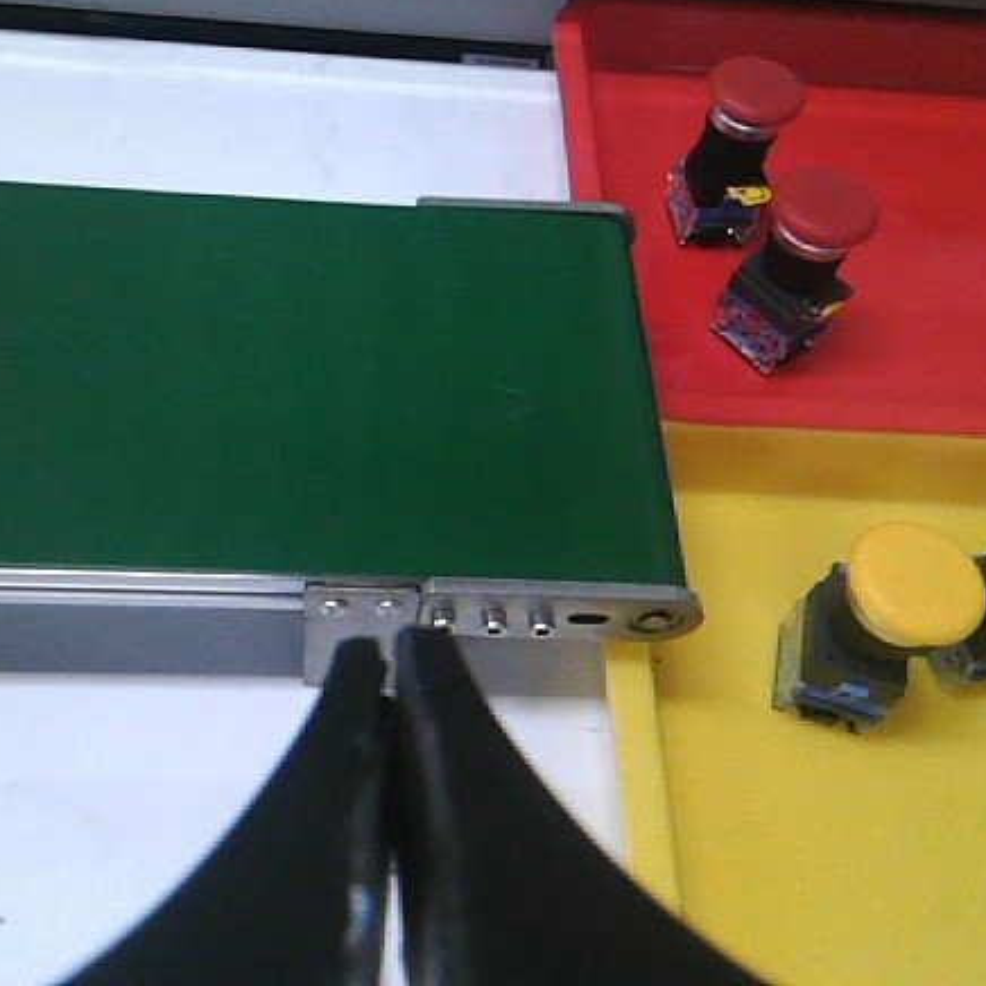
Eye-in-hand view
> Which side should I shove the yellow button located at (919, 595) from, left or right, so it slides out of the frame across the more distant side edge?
right
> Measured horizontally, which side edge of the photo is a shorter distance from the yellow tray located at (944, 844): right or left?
right
